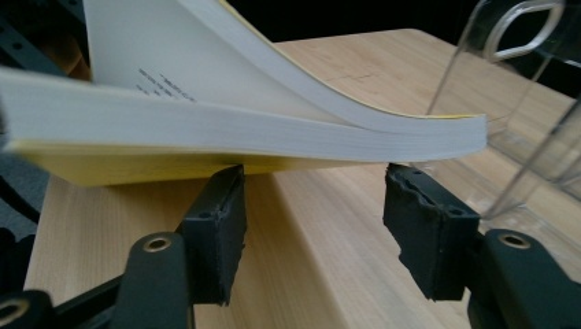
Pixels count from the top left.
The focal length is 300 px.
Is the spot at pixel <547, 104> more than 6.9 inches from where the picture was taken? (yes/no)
Yes
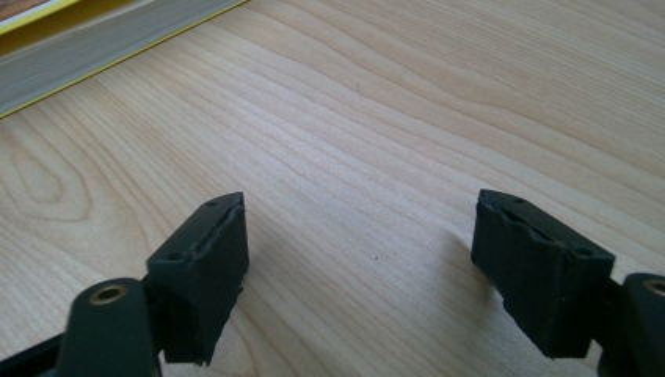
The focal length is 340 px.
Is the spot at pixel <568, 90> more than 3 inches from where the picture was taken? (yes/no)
Yes
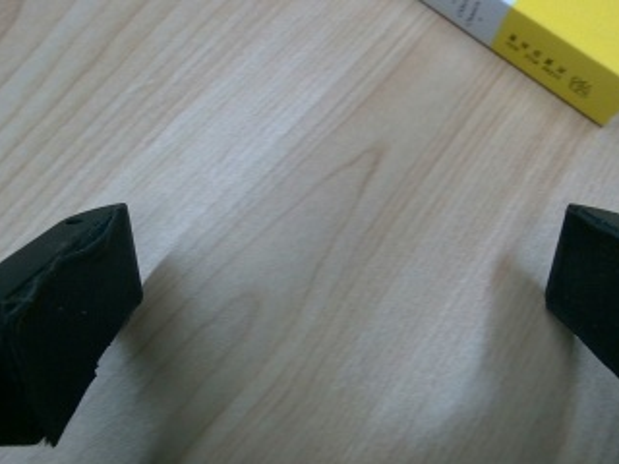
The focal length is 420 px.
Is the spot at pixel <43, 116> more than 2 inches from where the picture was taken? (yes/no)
Yes
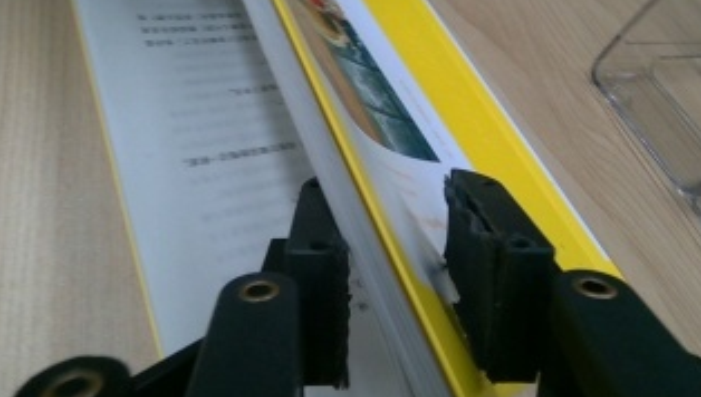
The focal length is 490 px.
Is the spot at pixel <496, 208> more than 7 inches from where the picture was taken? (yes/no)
No
